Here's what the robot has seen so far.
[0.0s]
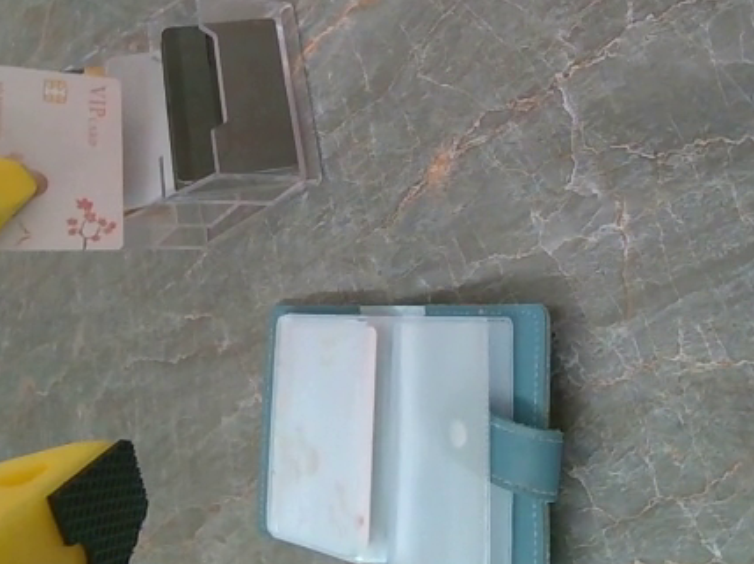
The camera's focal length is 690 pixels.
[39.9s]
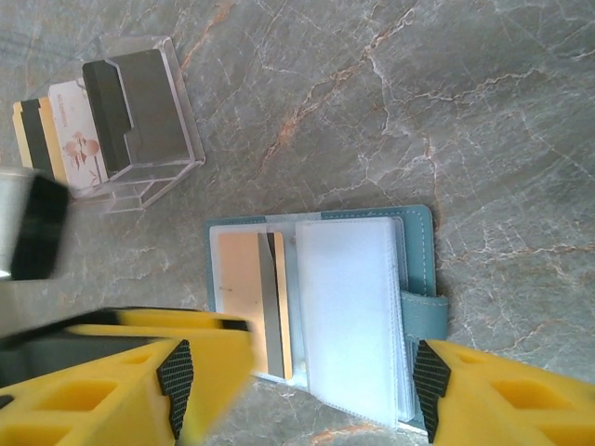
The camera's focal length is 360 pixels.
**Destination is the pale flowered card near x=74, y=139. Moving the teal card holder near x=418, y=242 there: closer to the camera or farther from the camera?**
farther

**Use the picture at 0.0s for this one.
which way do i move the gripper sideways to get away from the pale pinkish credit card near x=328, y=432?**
right

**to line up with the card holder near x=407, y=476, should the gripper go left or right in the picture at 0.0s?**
left

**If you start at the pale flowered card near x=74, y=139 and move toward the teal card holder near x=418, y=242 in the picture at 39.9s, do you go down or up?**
down

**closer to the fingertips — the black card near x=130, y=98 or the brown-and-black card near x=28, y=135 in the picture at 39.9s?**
the black card

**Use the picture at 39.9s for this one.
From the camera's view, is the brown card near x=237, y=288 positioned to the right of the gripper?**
nope

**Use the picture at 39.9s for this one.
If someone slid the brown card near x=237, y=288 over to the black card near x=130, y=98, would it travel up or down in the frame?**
up

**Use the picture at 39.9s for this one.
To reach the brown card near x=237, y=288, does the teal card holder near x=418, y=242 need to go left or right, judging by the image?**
left

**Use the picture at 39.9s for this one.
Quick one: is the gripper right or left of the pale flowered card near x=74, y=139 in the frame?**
right

